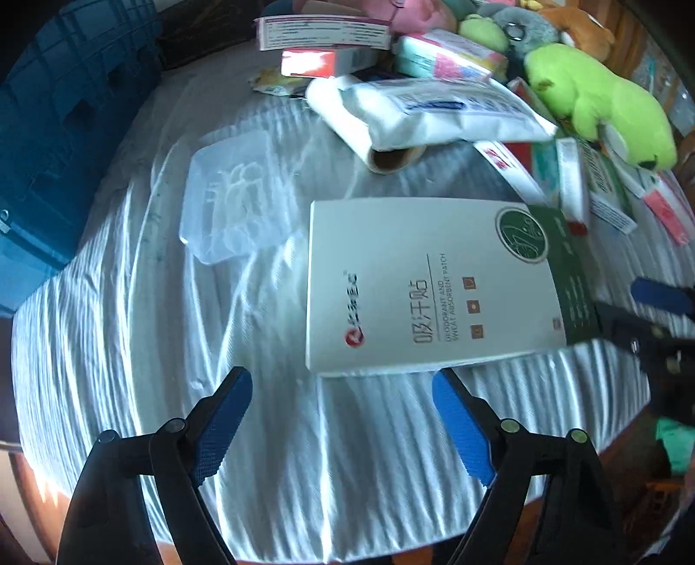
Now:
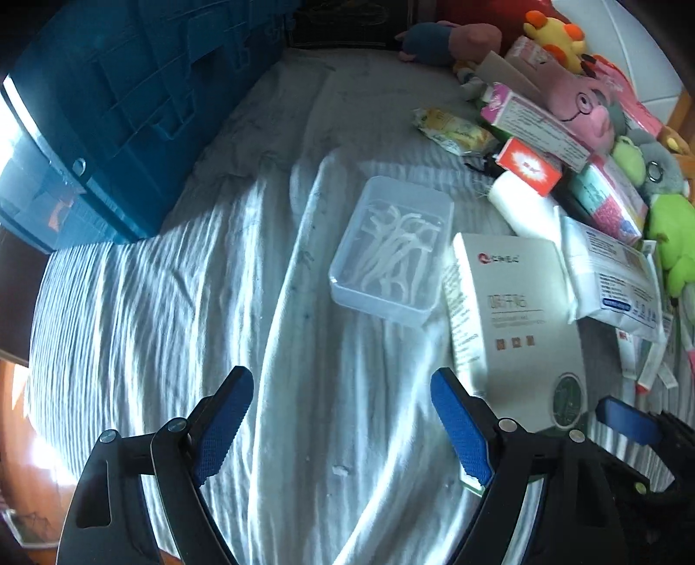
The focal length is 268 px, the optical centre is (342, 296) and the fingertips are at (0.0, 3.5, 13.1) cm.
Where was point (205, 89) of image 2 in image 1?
[87, 134]
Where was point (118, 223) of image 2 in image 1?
[48, 258]
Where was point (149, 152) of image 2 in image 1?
[51, 194]
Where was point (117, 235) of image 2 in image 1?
[51, 269]
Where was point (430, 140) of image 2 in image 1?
[265, 94]
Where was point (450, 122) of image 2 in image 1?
[279, 73]
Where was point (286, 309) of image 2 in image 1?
[140, 256]
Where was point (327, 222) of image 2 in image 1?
[171, 188]
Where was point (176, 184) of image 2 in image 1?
[82, 214]
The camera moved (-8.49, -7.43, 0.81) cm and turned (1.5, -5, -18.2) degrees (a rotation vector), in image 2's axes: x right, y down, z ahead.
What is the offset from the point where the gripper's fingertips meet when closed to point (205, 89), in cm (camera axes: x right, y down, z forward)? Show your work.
Same point in image 1: (87, 134)
Lens distortion: too large to triangulate
Depth by eye ≈ 16.3 cm
Right of the camera ≈ -12.3 cm
Down from the camera ≈ -18.6 cm
Offset = (right, down, depth) - fingertips = (-12.3, -18.6, 16.3) - (0.0, 3.5, 13.1) = (-12.3, -22.1, 3.2) cm
Is that point where the fingertips would close? no
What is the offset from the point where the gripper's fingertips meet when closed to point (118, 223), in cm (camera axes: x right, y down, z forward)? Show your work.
Same point in image 1: (48, 258)
Lens distortion: too large to triangulate
Depth by eye ≈ 17.4 cm
Right of the camera ≈ -20.4 cm
Down from the camera ≈ -6.7 cm
Offset = (right, down, depth) - fingertips = (-20.4, -6.7, 17.4) - (0.0, 3.5, 13.1) = (-20.4, -10.2, 4.3) cm
Is that point where the fingertips would close? no
